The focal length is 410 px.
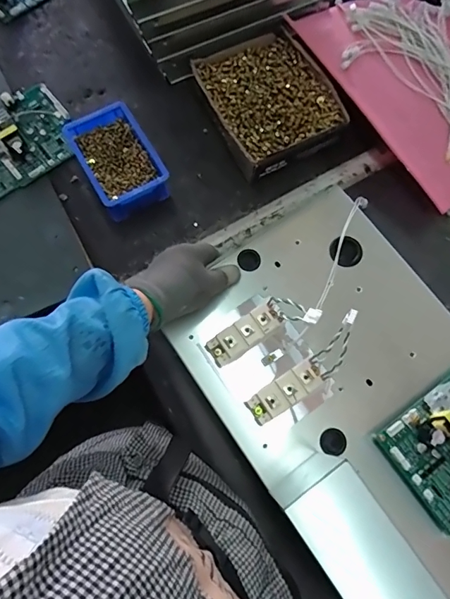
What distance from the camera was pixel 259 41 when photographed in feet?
2.163

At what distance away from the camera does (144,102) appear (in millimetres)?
669

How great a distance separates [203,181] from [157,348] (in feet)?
0.877

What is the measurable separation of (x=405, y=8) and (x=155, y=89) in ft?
1.430

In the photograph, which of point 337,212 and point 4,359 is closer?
point 4,359

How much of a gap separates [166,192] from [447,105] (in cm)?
45.2

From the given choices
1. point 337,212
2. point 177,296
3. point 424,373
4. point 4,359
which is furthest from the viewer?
point 337,212

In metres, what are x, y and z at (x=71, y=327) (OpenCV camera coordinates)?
(-0.137, 0.025, 0.367)

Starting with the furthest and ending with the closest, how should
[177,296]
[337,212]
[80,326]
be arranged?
[337,212]
[177,296]
[80,326]

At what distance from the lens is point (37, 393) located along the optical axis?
336 mm

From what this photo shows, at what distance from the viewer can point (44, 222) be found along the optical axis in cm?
59.1

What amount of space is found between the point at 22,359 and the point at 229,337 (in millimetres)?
215

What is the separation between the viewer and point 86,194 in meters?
0.610

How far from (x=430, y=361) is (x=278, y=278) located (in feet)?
0.683

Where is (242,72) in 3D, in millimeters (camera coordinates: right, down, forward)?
(27, -353, 641)

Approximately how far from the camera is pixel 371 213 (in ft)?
2.025

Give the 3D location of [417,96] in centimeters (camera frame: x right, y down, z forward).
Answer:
(29.7, -31.4, 63.7)

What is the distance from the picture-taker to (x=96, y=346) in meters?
0.384

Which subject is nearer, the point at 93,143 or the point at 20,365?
the point at 20,365

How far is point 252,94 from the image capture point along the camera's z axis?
0.638 meters

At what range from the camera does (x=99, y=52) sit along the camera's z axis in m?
0.698

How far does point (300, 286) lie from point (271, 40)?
42.4cm
